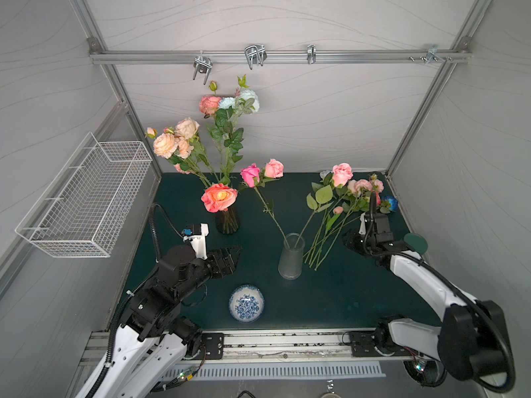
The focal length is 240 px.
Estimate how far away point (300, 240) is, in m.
0.783
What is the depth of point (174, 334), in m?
0.640
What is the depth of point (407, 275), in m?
0.566
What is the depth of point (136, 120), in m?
1.016
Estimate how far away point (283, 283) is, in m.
0.898
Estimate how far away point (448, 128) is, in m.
0.896
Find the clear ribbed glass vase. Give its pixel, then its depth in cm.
(291, 259), 85.6 cm
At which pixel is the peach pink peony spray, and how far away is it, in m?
(178, 143), 0.721 m
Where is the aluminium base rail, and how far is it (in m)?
(239, 345), 0.763 m
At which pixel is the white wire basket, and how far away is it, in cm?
(106, 174), 78.8 cm
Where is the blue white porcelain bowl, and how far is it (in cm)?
(246, 303), 82.8 cm
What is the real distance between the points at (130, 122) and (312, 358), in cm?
110.2
